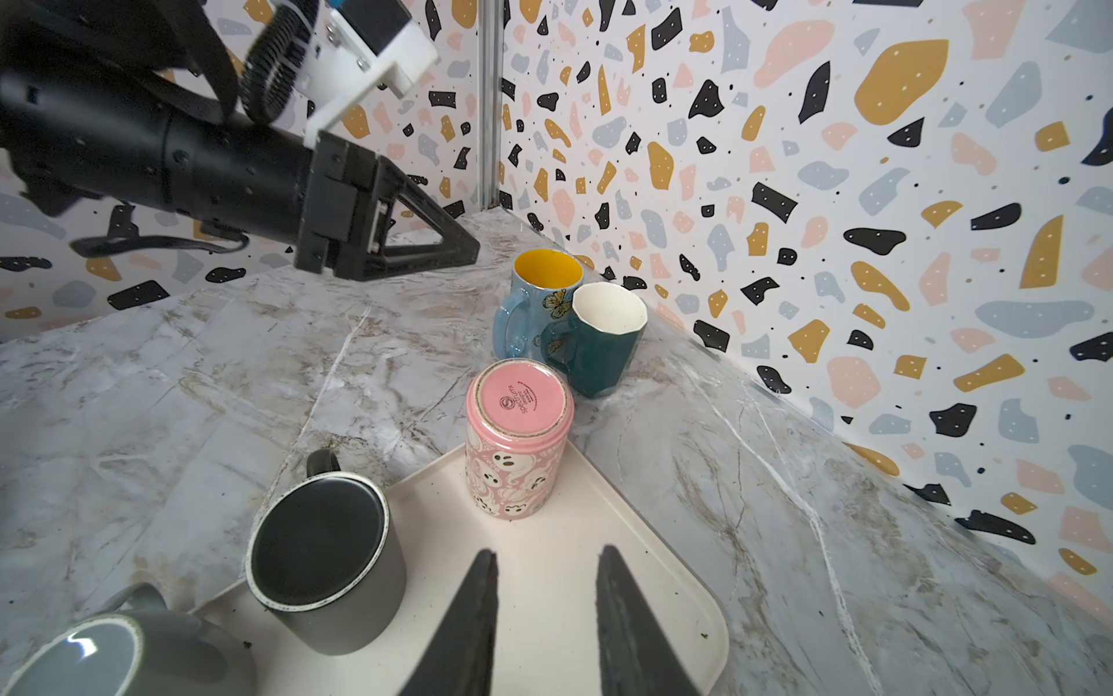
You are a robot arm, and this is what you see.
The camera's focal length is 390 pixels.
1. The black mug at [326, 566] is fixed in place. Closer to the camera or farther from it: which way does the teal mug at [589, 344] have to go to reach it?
closer
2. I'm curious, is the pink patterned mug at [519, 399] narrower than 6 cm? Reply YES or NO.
NO
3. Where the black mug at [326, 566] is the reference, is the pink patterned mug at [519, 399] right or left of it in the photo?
right
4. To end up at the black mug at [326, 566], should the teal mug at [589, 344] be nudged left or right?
left
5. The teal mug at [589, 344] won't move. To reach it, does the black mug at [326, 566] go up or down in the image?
up
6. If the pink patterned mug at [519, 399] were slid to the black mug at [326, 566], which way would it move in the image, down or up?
down
